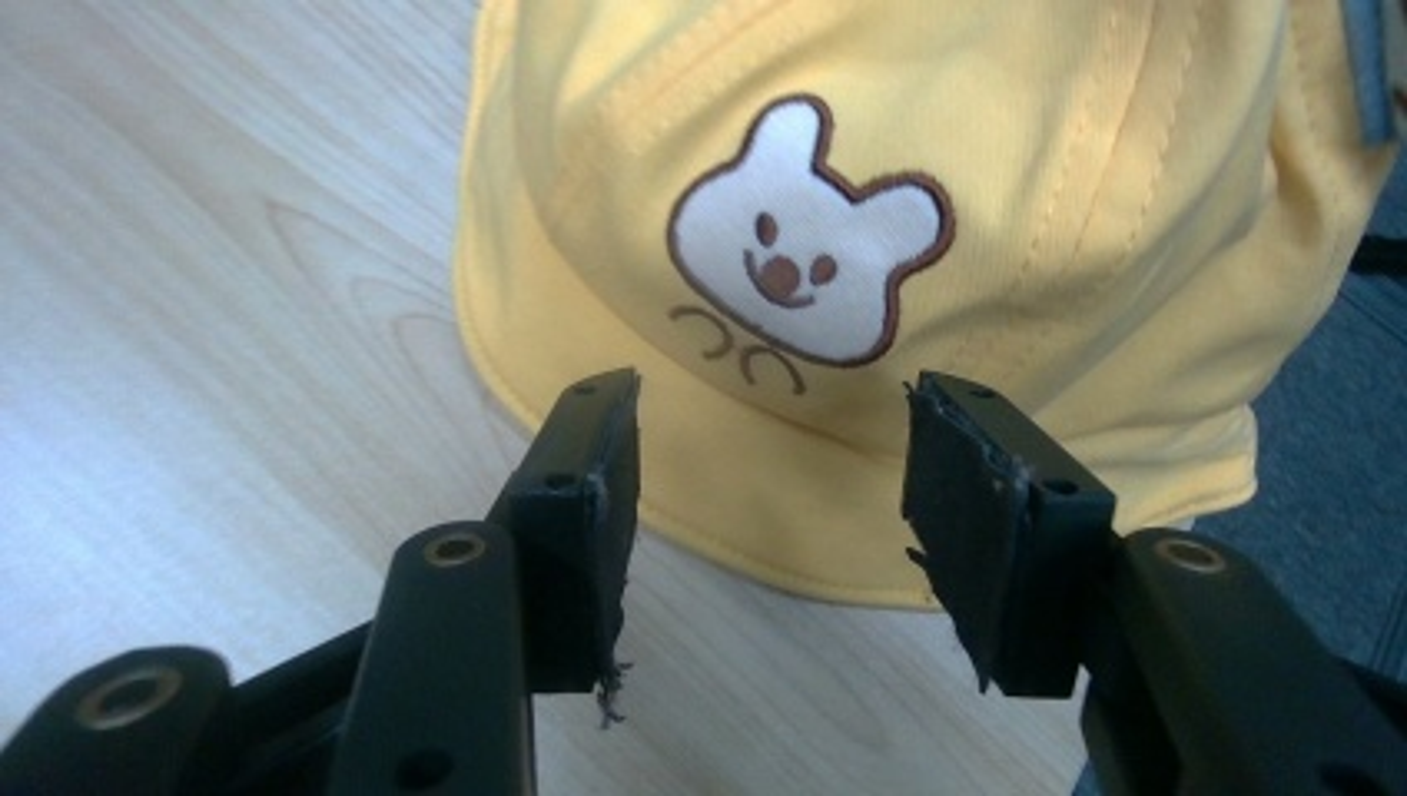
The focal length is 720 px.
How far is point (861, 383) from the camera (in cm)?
13.1
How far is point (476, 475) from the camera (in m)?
0.171
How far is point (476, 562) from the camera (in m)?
0.068
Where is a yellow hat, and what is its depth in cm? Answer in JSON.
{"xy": [817, 197], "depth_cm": 11.6}
